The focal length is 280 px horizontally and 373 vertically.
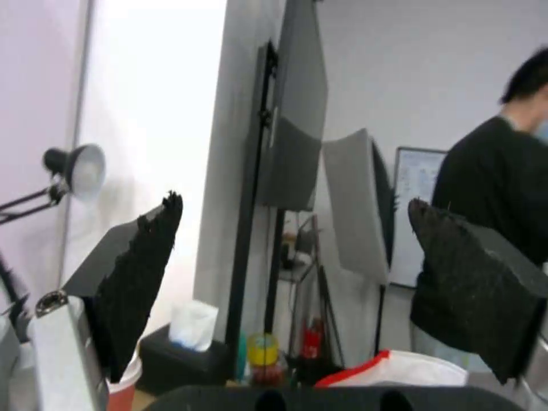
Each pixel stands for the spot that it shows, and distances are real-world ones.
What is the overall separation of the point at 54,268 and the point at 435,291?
133.2 centimetres

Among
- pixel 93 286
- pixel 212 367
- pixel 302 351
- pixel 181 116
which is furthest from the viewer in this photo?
pixel 302 351

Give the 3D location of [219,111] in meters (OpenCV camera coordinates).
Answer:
(-0.174, -0.220, 0.878)

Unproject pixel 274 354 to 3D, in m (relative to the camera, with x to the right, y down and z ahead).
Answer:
(-0.001, 0.416, 1.018)

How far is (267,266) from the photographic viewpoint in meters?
1.421

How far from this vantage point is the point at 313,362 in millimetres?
2431

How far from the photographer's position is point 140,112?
92.0 cm

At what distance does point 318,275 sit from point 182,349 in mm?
2050

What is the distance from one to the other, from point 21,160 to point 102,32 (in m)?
0.466

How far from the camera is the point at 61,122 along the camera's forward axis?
982 mm

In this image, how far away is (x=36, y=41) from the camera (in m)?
1.013

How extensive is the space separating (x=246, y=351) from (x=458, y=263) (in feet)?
3.439

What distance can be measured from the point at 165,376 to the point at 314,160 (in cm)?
108.2

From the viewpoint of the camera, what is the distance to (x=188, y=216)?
0.858 meters

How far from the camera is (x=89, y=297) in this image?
6.7 cm

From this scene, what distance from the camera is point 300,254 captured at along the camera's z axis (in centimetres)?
236.4

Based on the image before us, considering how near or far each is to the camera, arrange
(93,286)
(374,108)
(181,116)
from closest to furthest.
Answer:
(93,286) < (181,116) < (374,108)

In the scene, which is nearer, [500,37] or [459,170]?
[459,170]

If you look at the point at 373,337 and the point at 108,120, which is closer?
the point at 108,120

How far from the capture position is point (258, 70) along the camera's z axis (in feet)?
3.026

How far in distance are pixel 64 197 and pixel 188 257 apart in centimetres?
50.4

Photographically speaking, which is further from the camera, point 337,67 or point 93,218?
point 337,67

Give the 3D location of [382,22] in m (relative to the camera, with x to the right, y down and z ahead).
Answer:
(1.153, -1.452, 2.936)
